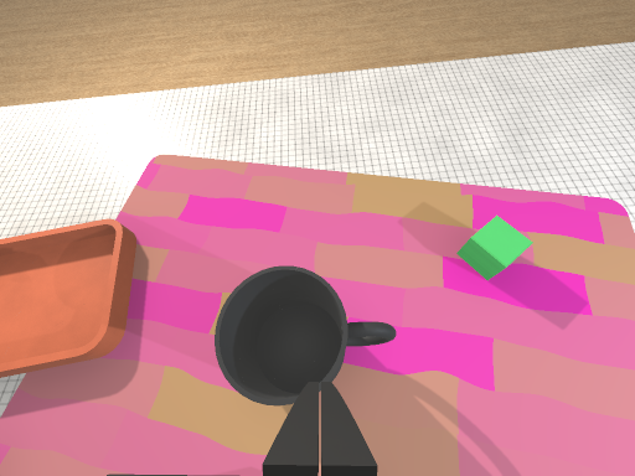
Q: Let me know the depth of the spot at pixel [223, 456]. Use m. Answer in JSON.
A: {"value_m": 0.23}
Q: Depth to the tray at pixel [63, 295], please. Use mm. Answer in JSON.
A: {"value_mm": 298}
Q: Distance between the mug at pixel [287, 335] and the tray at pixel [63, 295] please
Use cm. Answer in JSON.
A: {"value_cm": 24}
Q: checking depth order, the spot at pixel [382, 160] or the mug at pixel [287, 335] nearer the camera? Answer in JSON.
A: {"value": "mug at pixel [287, 335]"}
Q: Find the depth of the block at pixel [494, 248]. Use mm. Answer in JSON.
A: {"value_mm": 251}
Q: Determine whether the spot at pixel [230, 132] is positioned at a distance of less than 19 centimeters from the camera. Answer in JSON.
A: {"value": false}
